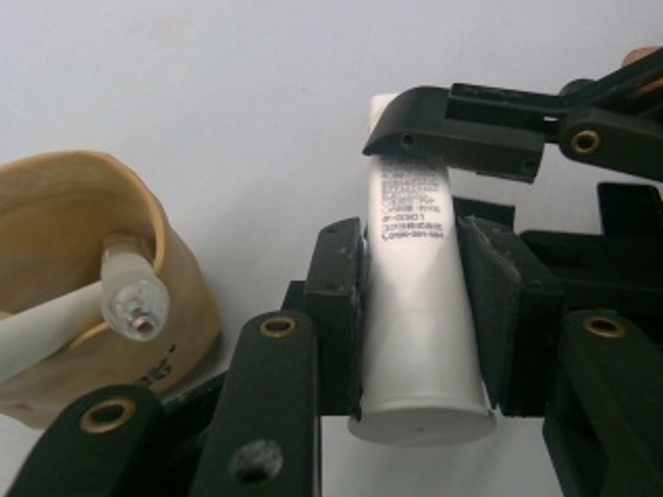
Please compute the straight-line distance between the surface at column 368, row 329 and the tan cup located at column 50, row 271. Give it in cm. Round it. 15 cm
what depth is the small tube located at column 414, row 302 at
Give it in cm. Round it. 9 cm
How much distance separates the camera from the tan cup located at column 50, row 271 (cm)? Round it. 18 cm
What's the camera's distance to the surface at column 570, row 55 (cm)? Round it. 27 cm
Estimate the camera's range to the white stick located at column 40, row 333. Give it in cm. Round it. 11 cm
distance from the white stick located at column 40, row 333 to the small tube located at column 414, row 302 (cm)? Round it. 9 cm
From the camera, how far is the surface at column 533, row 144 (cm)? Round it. 10 cm
